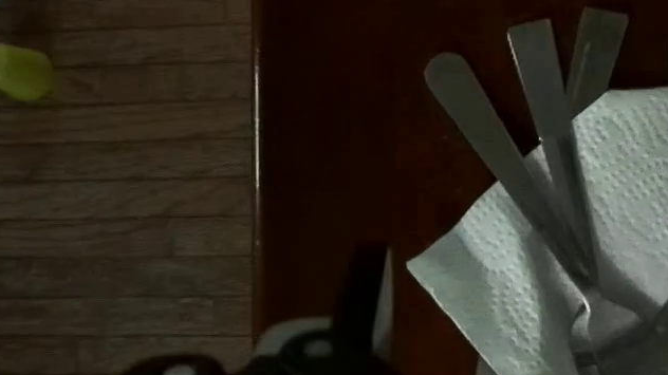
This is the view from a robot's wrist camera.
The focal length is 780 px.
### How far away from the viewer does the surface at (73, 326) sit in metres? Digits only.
1.25

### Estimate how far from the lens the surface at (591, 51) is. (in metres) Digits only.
0.31

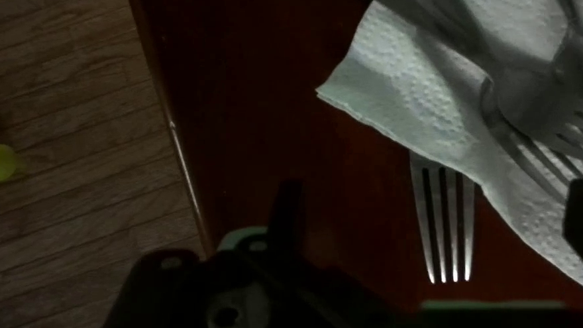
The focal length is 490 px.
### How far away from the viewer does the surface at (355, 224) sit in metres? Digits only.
0.21

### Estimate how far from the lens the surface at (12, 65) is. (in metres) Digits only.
1.14

